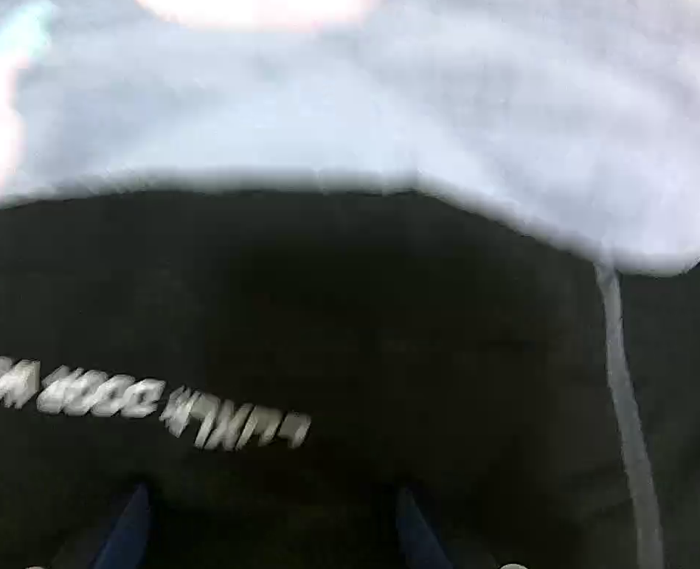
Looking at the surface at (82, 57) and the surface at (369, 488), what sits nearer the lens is the surface at (369, 488).
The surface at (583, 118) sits 260 mm from the camera.
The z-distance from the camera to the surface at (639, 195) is 238 mm.
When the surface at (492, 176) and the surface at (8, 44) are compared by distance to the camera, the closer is the surface at (492, 176).
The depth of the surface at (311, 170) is 233 mm.
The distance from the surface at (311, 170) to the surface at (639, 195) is 199 mm.
